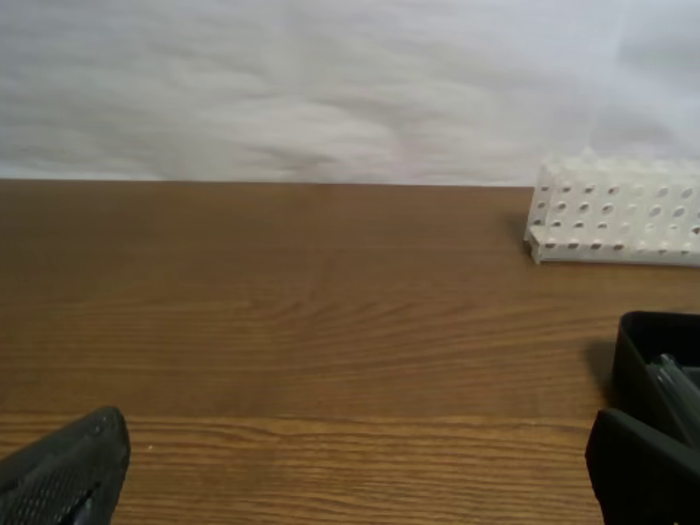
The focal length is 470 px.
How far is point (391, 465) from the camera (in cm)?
27.7
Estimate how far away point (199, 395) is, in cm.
32.1
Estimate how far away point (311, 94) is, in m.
0.570
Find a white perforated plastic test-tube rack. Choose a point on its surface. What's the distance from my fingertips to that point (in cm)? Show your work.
Where the fingertips would meet: pixel (355, 438), depth ≈ 9.6 cm
White perforated plastic test-tube rack: pixel (621, 210), depth ≈ 44.3 cm
Forward = object depth - fingertip depth = 44.3 - 9.6 = 34.7 cm
Right of the fingertips ≈ 25.2 cm
Down from the fingertips ≈ -8.6 cm
Distance = √(forward² + right² + down²) = √(34.7² + 25.2² + (-8.6)²) = 43.7 cm
